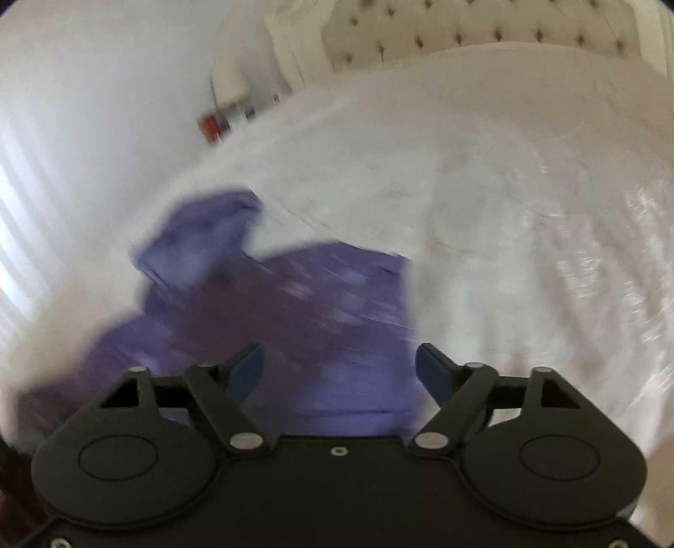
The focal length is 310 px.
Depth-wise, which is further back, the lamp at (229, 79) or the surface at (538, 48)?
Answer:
lamp at (229, 79)
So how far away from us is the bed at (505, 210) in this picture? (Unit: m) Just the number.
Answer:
0.288
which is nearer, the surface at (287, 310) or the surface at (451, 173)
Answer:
surface at (287, 310)
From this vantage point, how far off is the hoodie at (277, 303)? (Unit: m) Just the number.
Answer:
0.282
